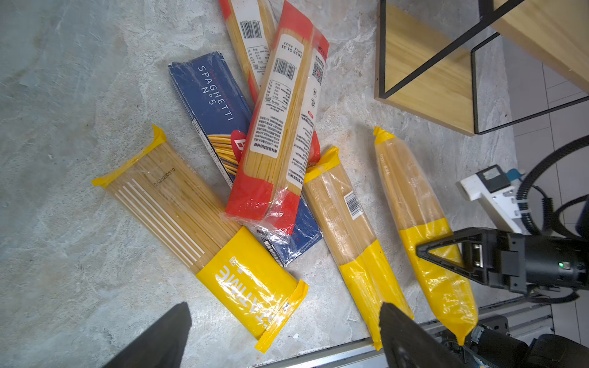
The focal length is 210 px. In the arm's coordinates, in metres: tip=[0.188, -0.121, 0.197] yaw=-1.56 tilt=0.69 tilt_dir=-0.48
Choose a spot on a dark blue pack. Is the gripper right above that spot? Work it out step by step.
Dark blue pack: pixel (209, 92)
Where the gripper would land: (237, 254)
Offset right in the picture ≈ -0.040 m
Offset up in the picture ≈ 0.181 m
Picture right, in the arm's axes = (cos(yaw), sin(yaw)) = (cos(-1.56), sin(-1.56)) = (0.011, -1.000)
Picture up, in the arm's axes = (-sin(yaw), cos(yaw)) = (1.000, 0.011)
Move = offset right * picture right + offset up * picture up = -0.040 * (0.011, -1.000) + 0.181 * (1.000, 0.011) = (0.181, 0.042) m
Target = tip + move = (0.188, -0.121) + (0.181, 0.042) = (0.369, -0.079) m
Length of the move = sqrt(0.181^2 + 0.042^2) = 0.186 m
Lined up (within 0.02 m)? 0.186 >= 0.02, so no
